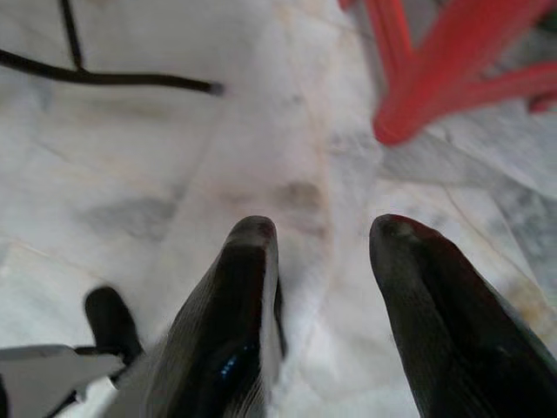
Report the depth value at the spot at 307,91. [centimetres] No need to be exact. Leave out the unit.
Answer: 68
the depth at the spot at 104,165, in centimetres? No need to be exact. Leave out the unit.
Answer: 68
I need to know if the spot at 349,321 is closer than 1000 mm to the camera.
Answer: Yes
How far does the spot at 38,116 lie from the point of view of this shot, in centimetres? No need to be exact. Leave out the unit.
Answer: 71
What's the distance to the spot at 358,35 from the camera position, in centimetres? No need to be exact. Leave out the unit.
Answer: 69
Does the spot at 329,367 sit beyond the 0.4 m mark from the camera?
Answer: Yes
